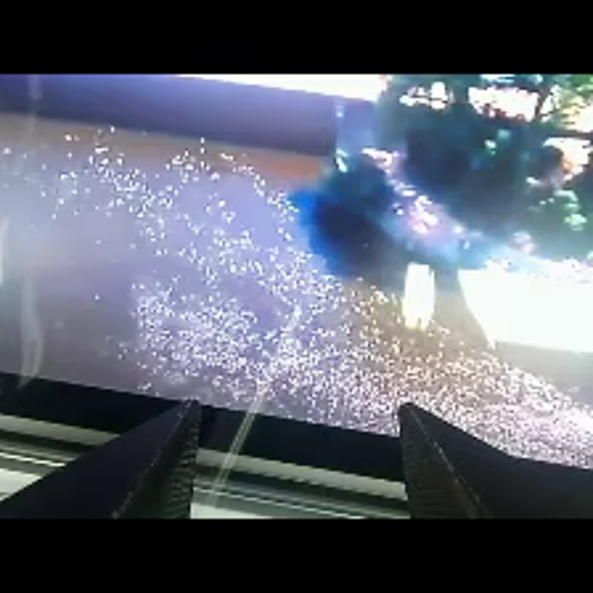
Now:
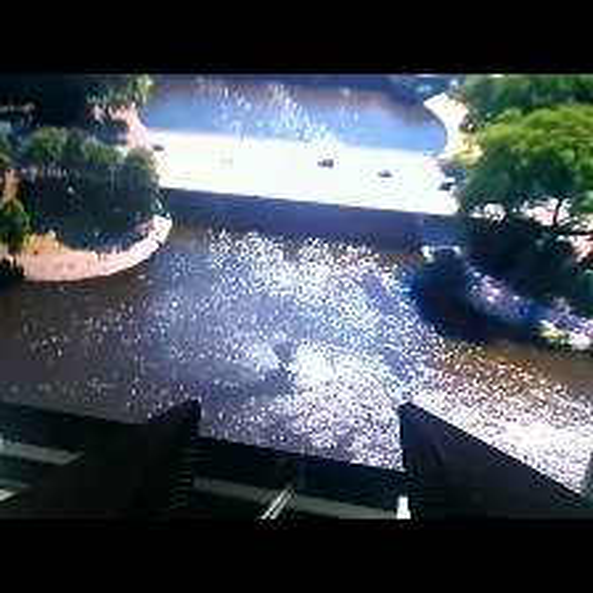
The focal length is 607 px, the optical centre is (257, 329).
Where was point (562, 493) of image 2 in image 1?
on the gripper
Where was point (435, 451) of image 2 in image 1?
on the gripper
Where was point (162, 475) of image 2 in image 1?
on the gripper
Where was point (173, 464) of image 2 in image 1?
on the gripper
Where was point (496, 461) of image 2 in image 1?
on the gripper
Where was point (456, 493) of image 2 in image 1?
on the gripper
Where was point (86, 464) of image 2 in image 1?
on the gripper
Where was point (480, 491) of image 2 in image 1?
on the gripper
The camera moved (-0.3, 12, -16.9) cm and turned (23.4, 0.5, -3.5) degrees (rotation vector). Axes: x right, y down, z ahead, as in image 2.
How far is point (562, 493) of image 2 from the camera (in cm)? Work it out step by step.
In image 1: it moves with the camera, so can't triangulate
Depth by eye ≈ 11.2 cm
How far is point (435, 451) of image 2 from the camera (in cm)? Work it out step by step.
In image 1: it moves with the camera, so can't triangulate
Depth by eye ≈ 13.9 cm
